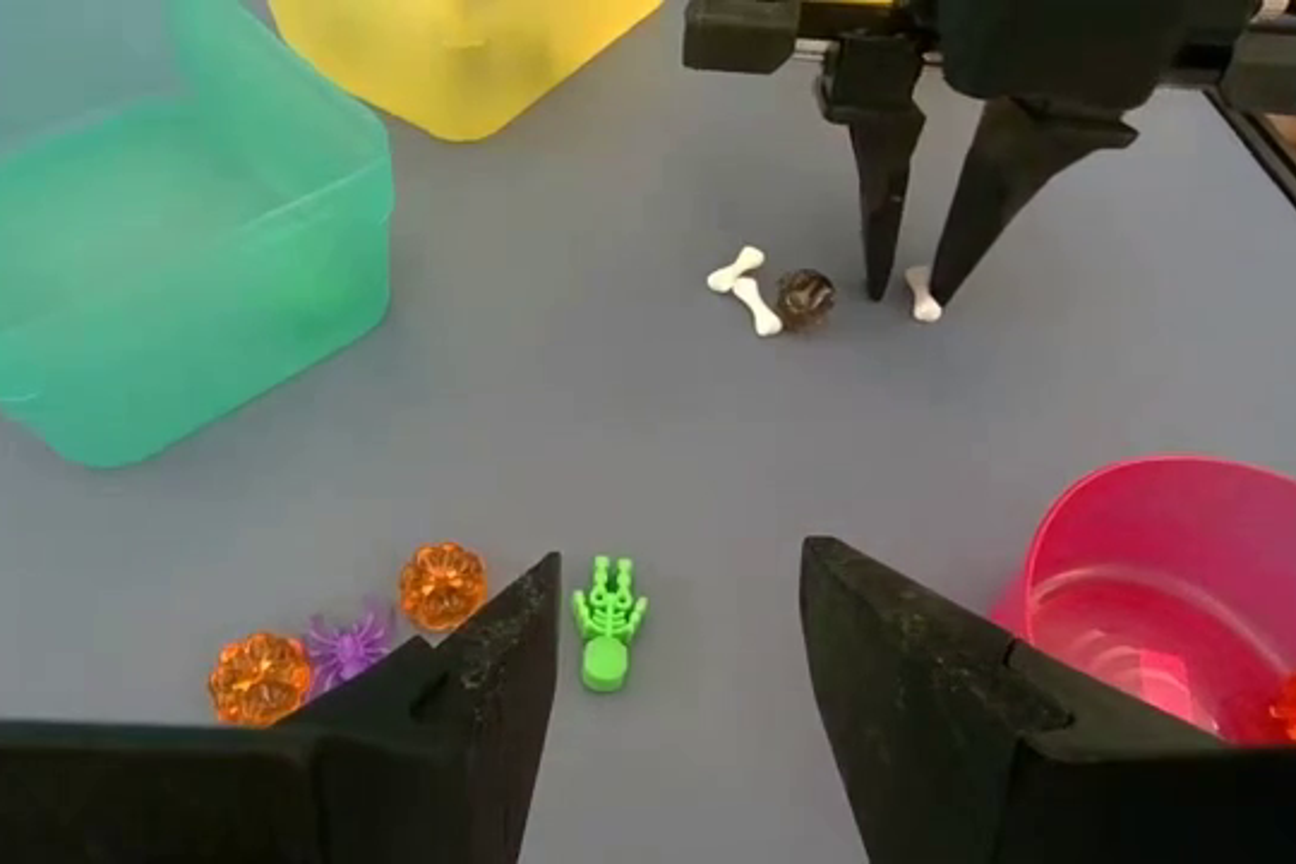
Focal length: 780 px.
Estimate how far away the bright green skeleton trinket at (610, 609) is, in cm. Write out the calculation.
Real size ≈ 3.5 cm
Opposite edges: (604, 557), (620, 688)
Size in the image = √((620 - 604)² + (688 - 557)²) = 132 px
Depth = focal length · real size / size in the image = 780 · 3.5 / 132 = 20.7 cm
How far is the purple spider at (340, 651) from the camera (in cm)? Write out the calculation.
Real size ≈ 2.0 cm
Opposite edges: (309, 657), (387, 644)
Size in the image = √((387 - 309)² + (657 - 644)²) = 79 px
Depth = focal length · real size / size in the image = 780 · 2.0 / 79 = 19.7 cm
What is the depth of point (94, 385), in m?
0.196
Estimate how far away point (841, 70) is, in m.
0.232
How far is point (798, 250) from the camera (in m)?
0.298
